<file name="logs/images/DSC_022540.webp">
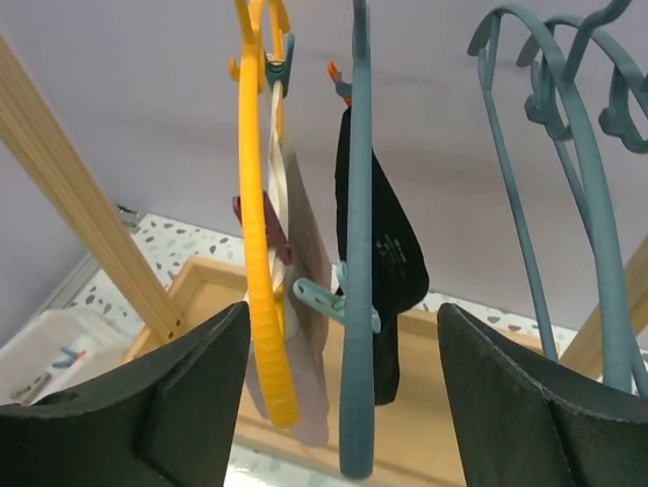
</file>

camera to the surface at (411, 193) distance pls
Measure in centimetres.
58.9
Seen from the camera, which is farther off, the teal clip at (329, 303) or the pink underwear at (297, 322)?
pink underwear
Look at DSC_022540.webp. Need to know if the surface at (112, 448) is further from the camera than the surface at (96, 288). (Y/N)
N.
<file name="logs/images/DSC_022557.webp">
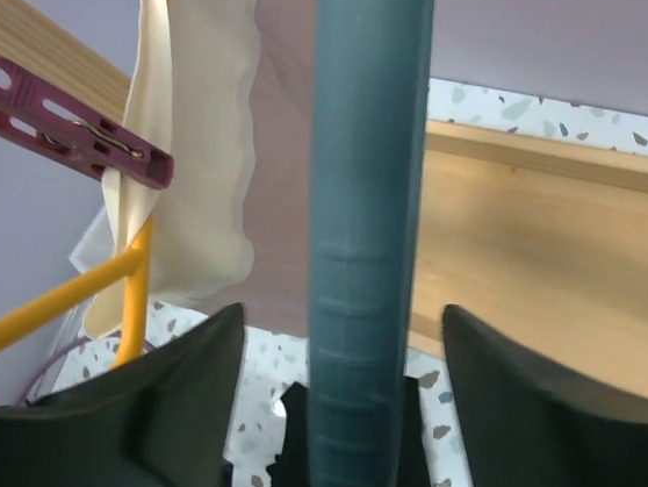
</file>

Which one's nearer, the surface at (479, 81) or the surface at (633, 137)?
surface at (633, 137)
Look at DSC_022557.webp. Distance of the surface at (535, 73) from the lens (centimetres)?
47.5
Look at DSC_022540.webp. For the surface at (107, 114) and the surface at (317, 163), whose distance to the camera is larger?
surface at (107, 114)
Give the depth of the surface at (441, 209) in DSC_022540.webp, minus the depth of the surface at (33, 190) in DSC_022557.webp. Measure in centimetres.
-10.4
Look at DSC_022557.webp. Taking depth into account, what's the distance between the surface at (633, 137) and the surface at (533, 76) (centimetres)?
12.0
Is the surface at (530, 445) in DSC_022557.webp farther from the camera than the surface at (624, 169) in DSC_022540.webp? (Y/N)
N.
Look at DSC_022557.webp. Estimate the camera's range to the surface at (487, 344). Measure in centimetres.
10.3
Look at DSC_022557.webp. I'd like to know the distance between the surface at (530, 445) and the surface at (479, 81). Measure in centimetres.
53.4
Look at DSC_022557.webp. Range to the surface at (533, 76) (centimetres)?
47.9
